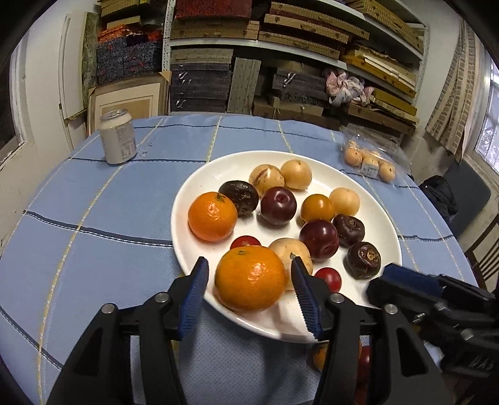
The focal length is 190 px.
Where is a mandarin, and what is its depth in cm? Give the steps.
Location: (212, 215)
Edges: (204, 240), (220, 193)
Apparent span = sqrt((220 - 204)^2 + (240 - 193)^2) = 50 px
True span ≈ 4.5 cm
Distance from the camera = focal length * true span / apparent span = 190 * 4.5 / 50 = 17.1 cm
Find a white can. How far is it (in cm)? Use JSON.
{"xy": [117, 131], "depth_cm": 23.6}
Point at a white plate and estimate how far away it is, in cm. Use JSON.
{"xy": [281, 322], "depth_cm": 12.9}
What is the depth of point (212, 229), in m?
0.163
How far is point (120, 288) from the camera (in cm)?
13.9
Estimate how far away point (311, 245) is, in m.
0.164
